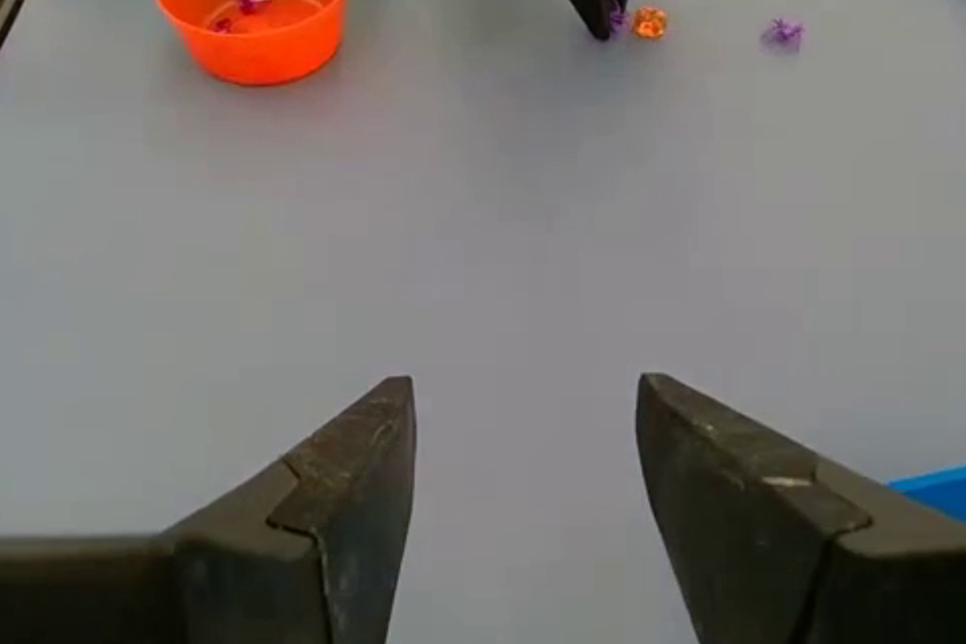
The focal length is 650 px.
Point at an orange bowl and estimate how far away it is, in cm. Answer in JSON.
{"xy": [274, 45], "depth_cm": 38.1}
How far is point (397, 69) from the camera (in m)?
0.428
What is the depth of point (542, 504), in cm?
28.3
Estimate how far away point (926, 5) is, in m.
0.490
